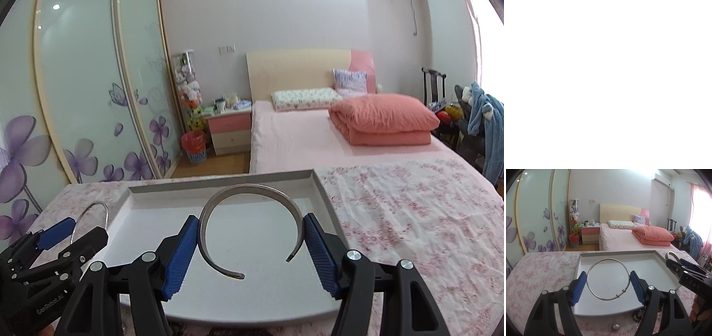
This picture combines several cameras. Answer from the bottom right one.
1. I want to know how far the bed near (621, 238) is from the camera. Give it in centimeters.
Roughly 127.4 cm from the viewpoint.
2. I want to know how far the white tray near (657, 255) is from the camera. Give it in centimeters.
Roughly 30.6 cm from the viewpoint.
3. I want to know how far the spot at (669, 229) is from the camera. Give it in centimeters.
Roughly 195.1 cm from the viewpoint.
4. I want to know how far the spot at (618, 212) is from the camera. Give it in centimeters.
Roughly 191.4 cm from the viewpoint.
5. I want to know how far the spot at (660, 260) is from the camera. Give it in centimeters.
Roughly 28.2 cm from the viewpoint.
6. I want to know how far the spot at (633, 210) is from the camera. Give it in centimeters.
Roughly 192.3 cm from the viewpoint.
